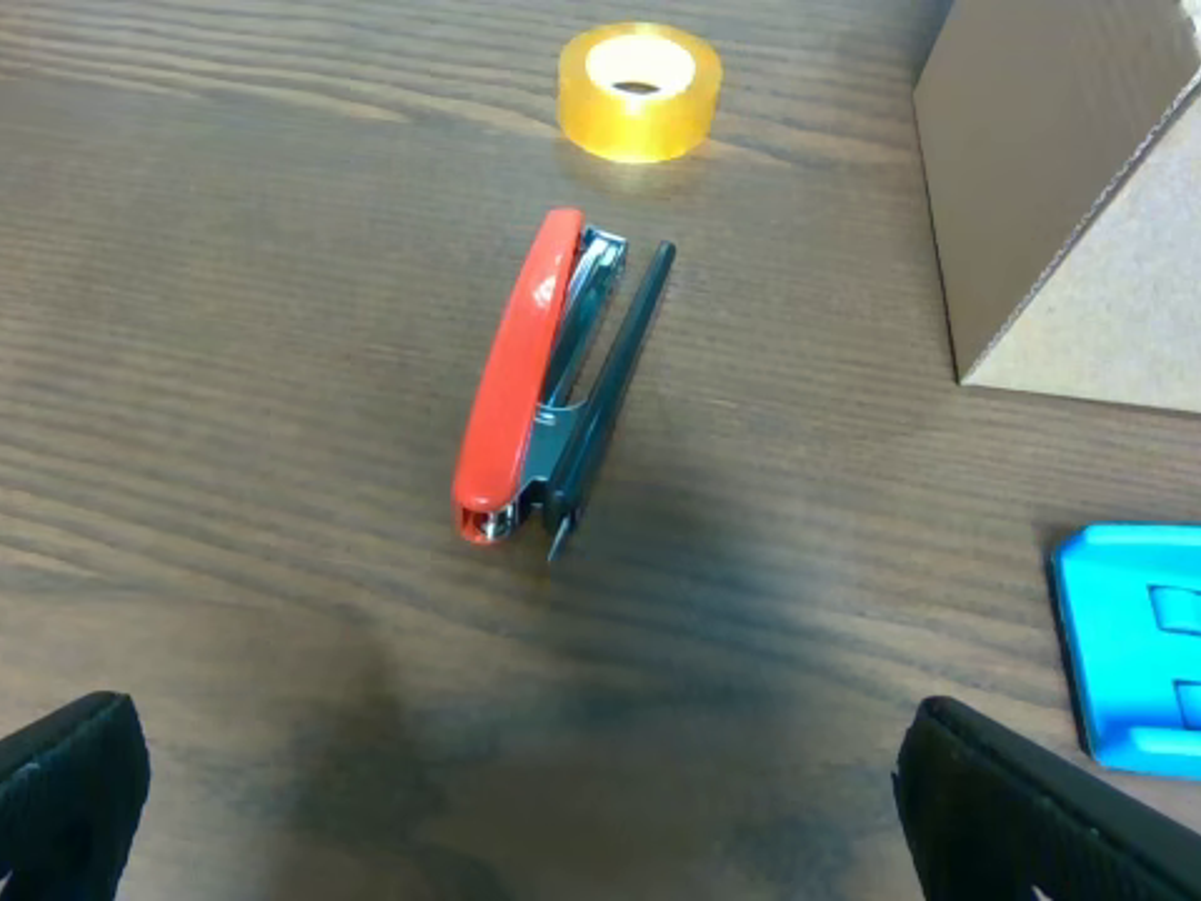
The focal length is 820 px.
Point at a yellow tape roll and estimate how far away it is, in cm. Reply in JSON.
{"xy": [641, 71], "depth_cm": 28.2}
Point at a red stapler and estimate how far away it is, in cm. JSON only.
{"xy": [536, 441], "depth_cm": 19.7}
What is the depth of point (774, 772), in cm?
17.6
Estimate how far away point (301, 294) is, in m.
0.24
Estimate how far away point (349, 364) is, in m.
0.23
